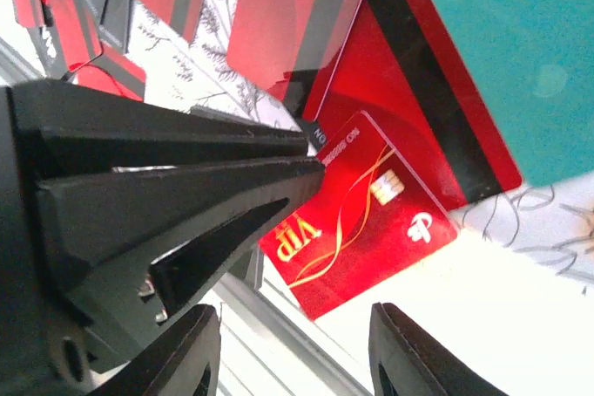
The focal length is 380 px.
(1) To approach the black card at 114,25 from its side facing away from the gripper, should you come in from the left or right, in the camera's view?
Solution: Left
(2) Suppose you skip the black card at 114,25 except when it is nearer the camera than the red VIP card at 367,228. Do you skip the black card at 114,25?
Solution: Yes
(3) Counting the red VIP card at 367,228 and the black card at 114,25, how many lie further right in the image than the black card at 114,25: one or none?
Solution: One
